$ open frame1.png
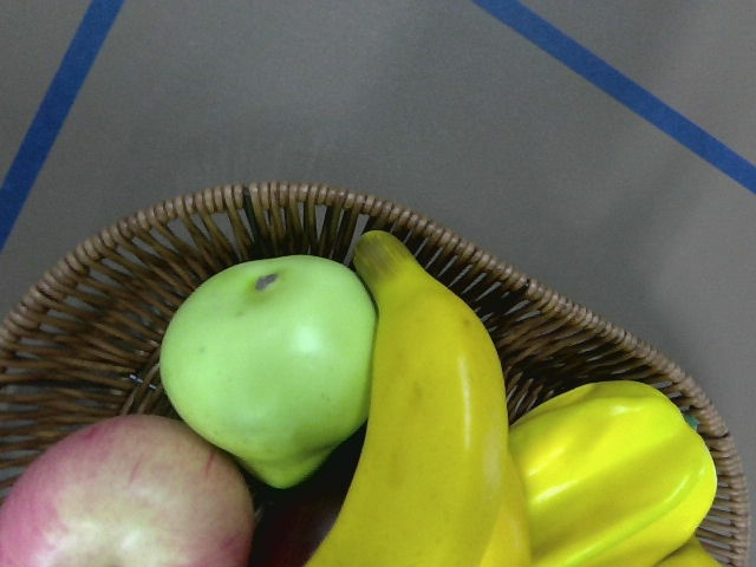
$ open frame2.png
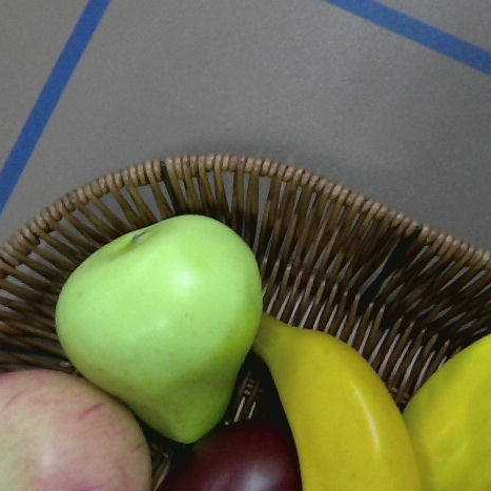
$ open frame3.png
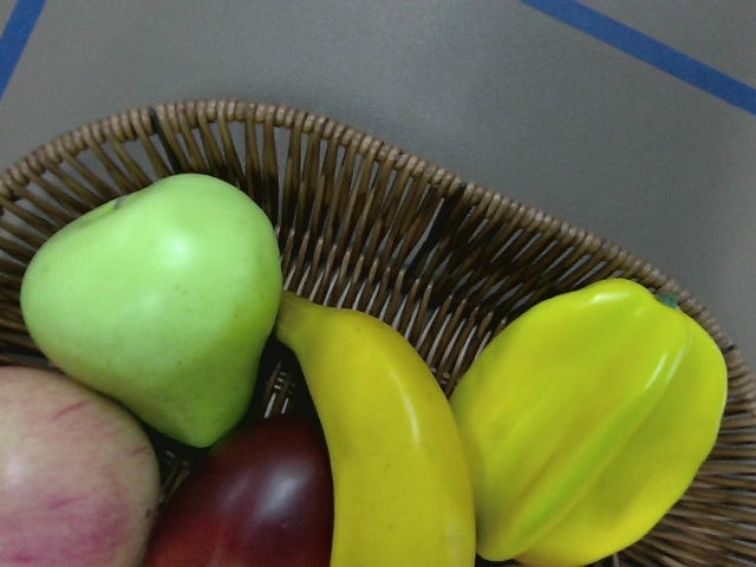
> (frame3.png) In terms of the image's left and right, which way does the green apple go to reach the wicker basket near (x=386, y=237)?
Right.
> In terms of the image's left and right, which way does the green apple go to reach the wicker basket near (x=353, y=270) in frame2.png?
Right.
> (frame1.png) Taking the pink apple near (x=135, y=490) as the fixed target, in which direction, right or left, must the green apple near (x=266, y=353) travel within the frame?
Left.
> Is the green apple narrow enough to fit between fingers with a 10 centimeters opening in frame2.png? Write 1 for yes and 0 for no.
1
